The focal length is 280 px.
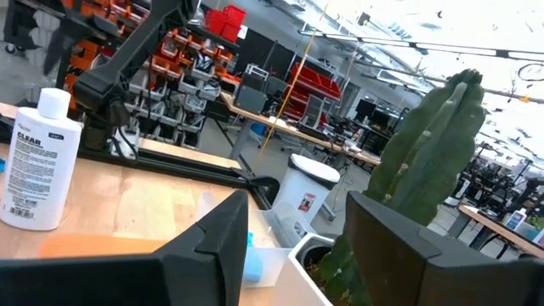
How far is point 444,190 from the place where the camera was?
23.7 centimetres

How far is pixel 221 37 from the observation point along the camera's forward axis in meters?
1.95

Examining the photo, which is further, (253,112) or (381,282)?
(253,112)

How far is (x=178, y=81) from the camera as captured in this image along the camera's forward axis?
1958 millimetres

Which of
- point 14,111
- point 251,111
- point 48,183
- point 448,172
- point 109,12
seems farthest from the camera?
point 251,111

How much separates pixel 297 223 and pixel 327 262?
0.23m

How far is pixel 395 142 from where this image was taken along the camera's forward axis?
266mm

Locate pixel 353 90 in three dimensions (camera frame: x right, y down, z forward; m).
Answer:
(1.417, -1.118, 4.846)

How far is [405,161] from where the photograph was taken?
24.5 centimetres

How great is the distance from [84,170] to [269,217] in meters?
0.36

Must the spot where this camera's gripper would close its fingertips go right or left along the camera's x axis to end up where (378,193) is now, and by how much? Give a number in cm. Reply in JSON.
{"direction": "right", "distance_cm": 9.1}

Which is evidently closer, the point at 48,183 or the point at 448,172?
the point at 448,172

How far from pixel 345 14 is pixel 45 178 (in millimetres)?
5013

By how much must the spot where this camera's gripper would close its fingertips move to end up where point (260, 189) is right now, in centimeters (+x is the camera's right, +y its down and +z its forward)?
(-4.3, 7.1, 58.3)

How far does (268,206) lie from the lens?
630mm

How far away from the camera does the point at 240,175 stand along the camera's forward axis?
71.4 centimetres

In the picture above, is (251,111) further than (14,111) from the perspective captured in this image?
Yes

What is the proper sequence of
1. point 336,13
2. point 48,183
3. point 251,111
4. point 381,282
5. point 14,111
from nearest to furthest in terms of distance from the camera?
point 381,282 < point 48,183 < point 14,111 < point 251,111 < point 336,13

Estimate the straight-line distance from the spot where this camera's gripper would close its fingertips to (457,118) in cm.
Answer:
19.5

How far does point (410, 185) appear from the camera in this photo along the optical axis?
0.24 meters

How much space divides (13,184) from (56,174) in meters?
0.05

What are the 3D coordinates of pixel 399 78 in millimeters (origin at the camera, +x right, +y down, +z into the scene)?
(2189, -1305, 4739)

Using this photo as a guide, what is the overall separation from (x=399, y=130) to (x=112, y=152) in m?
0.54

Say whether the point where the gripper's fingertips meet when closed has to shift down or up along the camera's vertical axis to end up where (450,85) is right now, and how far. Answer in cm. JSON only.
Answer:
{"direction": "up", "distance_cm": 7.9}

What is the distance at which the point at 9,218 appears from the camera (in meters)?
0.33

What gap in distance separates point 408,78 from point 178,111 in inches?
163.92

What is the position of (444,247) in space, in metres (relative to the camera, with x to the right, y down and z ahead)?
(0.039, 0.022, 0.062)
